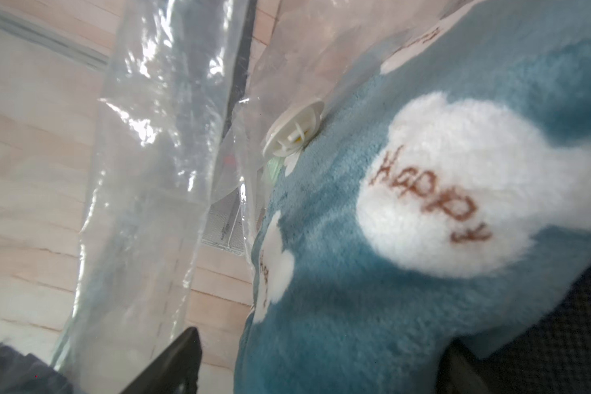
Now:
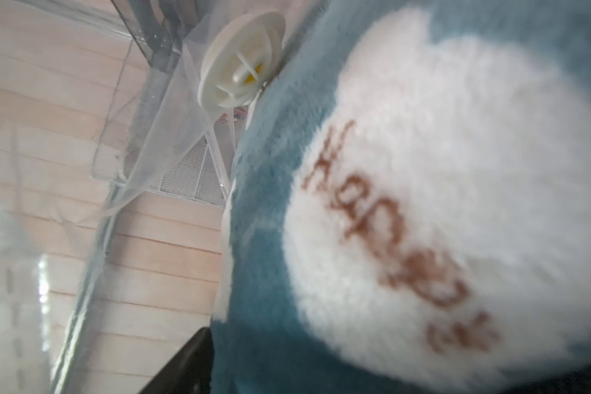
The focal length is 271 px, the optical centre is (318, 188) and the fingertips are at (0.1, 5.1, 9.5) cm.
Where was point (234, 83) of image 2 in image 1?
[288, 141]
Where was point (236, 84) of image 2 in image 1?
[289, 141]
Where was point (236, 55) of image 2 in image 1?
[294, 124]
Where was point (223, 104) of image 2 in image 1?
[276, 153]
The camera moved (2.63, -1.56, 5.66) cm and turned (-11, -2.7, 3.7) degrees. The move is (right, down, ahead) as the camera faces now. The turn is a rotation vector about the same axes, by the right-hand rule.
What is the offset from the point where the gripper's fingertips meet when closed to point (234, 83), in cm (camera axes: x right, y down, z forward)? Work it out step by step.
Match in image 1: (288, 141)
Lens distortion: small
With the camera's turn undone = (288, 141) rotated by (11, 2.7, -3.7) degrees = (295, 87)
Disparity in x = 295 − 234 = 61 px
Pixels from centre = 295 − 318 = -23 px
Depth = (focal length × move right − pixels from centre × move ahead) / disparity = (271 × 2.63 − (-23) × 5.66) / 61 = (712.73 − (-130.18)) / 61 = 842.91 / 61 = 13.8 cm
Right of the camera ≈ -4.3 cm
Down from the camera ≈ -5.0 cm
Offset = (right, down, depth) − fingertips = (-4.3, -5.0, 13.8) − (0.1, 5.1, 9.5) = (-4.4, -10.1, 4.3) cm
Between the fingers? no
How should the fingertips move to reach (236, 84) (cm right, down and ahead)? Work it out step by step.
Match in image 1: (289, 141)
Lens distortion: small
With the camera's turn undone = (289, 141) rotated by (11, 2.7, -3.7) degrees = (296, 87)
Disparity in x = 296 − 236 = 60 px
Pixels from centre = 296 − 318 = -22 px
Depth = (focal length × move right − pixels from centre × move ahead) / disparity = (271 × 2.63 − (-22) × 5.66) / 60 = (712.73 − (-124.52)) / 60 = 837.25 / 60 = 14.0 cm
Right of the camera ≈ -4.3 cm
Down from the camera ≈ -5.0 cm
Offset = (right, down, depth) − fingertips = (-4.3, -5.0, 14.0) − (0.1, 5.1, 9.5) = (-4.4, -10.1, 4.5) cm
Between the fingers? no
